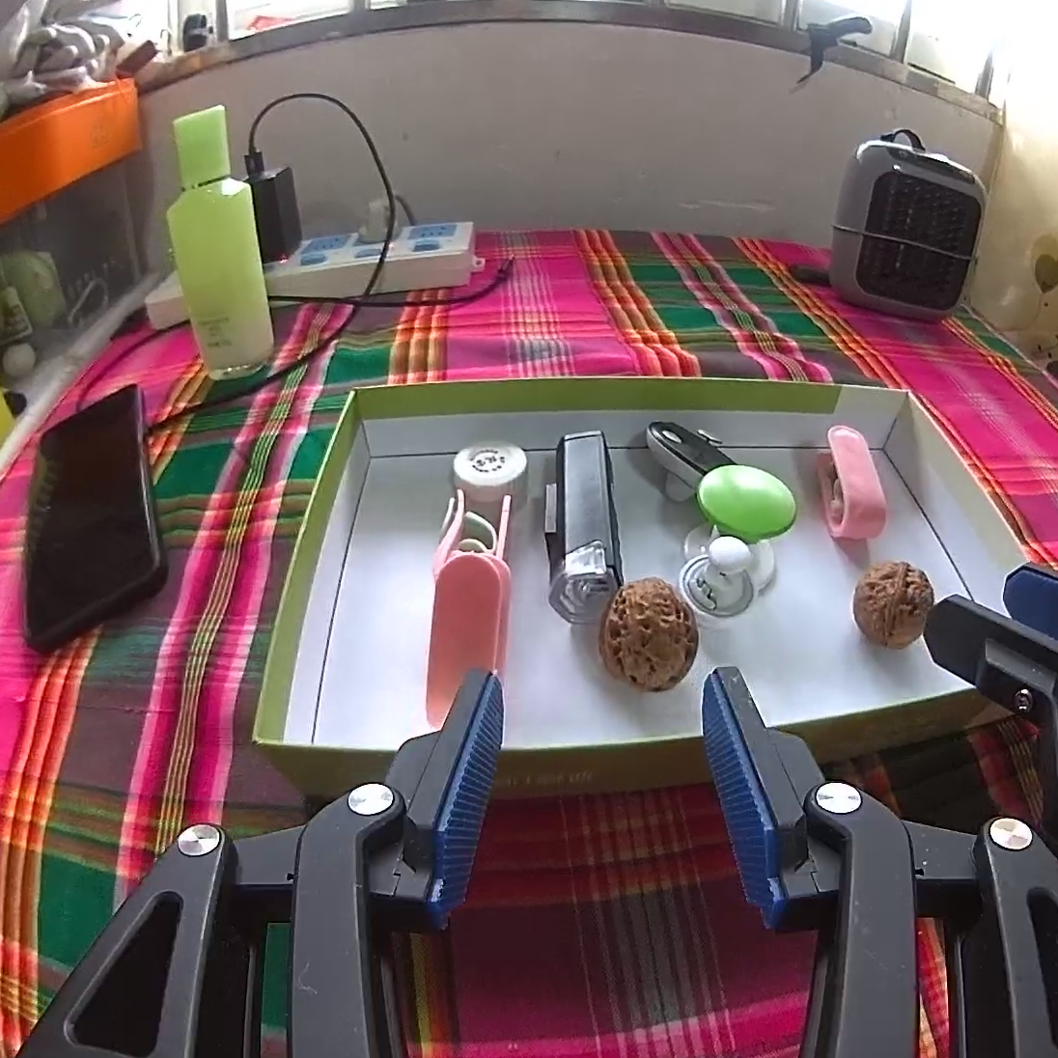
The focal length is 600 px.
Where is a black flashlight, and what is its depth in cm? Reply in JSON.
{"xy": [585, 527], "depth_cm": 18.0}
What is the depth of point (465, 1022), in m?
0.104
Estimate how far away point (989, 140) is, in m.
0.491
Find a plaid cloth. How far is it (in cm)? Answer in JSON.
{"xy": [699, 303], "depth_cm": 37.0}
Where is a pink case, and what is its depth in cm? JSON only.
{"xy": [855, 482], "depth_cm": 21.2}
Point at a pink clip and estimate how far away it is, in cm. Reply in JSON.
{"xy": [467, 622], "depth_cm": 14.8}
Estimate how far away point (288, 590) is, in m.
0.144
